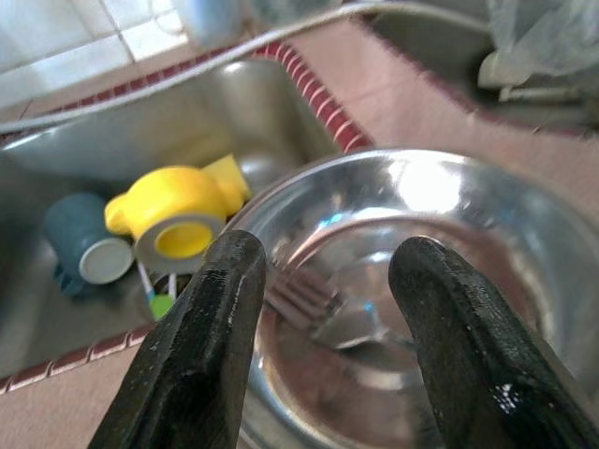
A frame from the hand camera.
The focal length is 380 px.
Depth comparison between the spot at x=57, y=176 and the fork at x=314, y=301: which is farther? The spot at x=57, y=176.
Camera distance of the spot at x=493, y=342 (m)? Approx. 0.062 metres.
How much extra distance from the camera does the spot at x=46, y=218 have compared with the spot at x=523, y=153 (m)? Approx. 0.240 metres.
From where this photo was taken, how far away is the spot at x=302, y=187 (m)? Approx. 0.183 metres.
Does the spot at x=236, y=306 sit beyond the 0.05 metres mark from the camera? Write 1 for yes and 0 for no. 1
